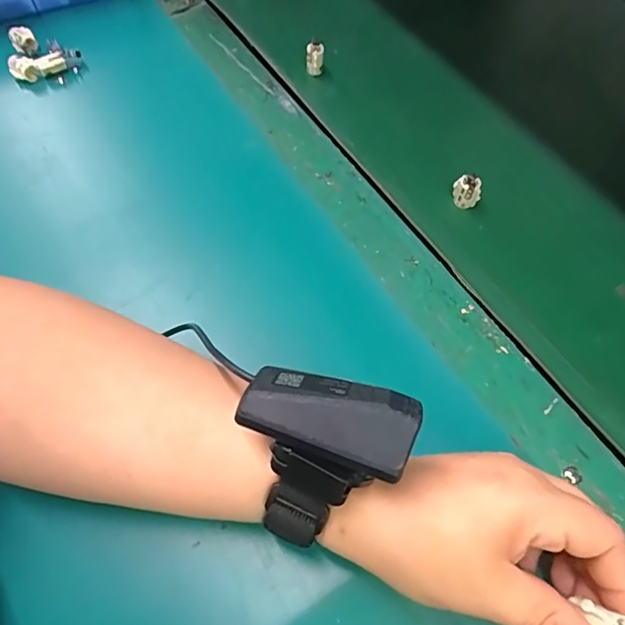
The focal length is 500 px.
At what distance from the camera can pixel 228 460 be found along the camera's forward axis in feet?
0.712

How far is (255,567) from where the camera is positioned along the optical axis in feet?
0.816

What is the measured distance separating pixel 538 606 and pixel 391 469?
8.1 cm

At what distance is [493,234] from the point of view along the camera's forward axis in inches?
14.41

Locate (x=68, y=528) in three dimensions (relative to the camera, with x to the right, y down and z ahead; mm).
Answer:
(-126, 112, 256)

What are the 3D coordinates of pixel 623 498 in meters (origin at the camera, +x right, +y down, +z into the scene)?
(0.168, 0.100, 0.268)

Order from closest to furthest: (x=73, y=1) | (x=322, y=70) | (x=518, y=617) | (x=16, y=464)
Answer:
(x=518, y=617), (x=16, y=464), (x=322, y=70), (x=73, y=1)

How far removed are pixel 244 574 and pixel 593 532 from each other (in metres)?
0.160

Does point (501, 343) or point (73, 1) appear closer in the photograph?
point (501, 343)

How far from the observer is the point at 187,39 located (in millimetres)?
451

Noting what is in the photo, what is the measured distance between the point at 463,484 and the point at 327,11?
48.1 centimetres

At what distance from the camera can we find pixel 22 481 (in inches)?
9.30

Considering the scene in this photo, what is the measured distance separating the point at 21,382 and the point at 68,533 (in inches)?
3.56

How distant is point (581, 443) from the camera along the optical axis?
283mm

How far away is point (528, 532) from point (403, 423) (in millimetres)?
65

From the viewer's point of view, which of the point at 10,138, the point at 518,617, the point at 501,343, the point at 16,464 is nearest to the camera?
the point at 518,617

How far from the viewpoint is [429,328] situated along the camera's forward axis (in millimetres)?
318

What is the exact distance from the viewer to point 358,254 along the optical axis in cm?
34.7

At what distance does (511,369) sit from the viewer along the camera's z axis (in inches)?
11.99

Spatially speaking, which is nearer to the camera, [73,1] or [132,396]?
[132,396]

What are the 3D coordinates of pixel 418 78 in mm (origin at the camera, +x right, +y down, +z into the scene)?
(95, -211, 447)

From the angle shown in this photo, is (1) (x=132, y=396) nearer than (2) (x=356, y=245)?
Yes

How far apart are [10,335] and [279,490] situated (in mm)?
144
